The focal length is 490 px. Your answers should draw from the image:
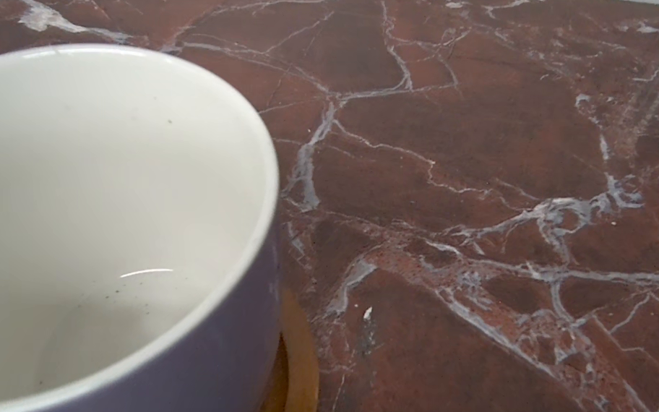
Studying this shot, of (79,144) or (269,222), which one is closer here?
(269,222)

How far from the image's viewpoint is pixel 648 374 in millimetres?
183

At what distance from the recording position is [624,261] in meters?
0.218

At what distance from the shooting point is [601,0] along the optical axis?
0.381 meters

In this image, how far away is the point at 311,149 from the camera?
0.250m

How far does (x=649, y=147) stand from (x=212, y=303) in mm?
284

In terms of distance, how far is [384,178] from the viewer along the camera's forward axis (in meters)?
0.241

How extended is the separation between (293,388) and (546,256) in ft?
0.426

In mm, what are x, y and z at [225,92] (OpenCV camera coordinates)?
(-23, -23, 113)

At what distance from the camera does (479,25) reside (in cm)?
34.1

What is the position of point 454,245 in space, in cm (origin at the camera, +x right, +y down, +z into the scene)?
(5.7, 1.7, 21.8)

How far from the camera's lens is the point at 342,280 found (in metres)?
0.202

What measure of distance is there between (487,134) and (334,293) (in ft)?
0.434

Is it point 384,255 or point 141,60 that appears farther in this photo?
point 384,255

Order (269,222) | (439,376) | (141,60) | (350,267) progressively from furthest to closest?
(350,267) > (439,376) > (141,60) > (269,222)

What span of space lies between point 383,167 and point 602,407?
13.7cm

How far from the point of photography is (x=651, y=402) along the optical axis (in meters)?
0.176

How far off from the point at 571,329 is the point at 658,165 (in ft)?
0.419

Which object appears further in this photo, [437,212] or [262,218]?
[437,212]

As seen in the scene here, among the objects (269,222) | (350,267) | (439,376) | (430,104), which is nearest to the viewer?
(269,222)

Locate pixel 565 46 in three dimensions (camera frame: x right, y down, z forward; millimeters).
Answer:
(164, -102, 334)

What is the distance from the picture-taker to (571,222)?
23.1 centimetres

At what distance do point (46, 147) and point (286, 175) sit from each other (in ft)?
0.389
